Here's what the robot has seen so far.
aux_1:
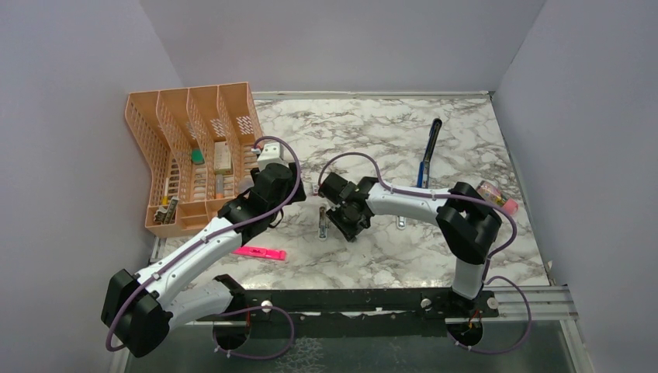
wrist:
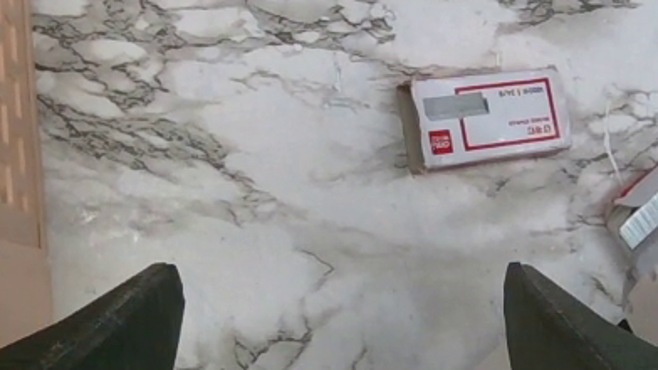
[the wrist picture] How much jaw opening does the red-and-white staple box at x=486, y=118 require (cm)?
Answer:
3.7 centimeters
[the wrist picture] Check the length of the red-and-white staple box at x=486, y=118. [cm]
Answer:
7.0 centimeters
